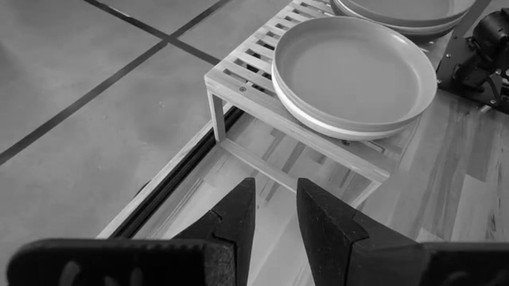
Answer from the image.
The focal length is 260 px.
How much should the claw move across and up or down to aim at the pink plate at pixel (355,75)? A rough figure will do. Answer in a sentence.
The end effector points straight at the pink plate at pixel (355,75) after shifting 11 centimetres right and 3 centimetres up.
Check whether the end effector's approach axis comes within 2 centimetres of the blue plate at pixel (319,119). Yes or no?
no
